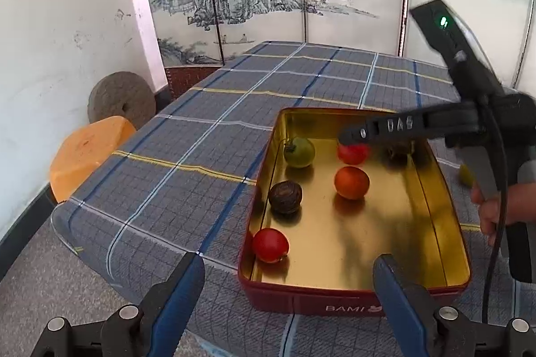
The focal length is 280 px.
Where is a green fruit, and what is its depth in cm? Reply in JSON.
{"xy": [299, 151], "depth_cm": 30.6}
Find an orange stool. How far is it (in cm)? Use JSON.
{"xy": [91, 153], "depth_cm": 67.6}
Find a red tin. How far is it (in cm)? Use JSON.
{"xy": [442, 211], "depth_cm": 23.0}
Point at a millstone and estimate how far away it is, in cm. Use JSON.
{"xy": [121, 99], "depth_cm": 135.4}
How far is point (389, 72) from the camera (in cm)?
55.0
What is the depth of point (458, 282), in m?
0.18
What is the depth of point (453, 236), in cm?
20.0
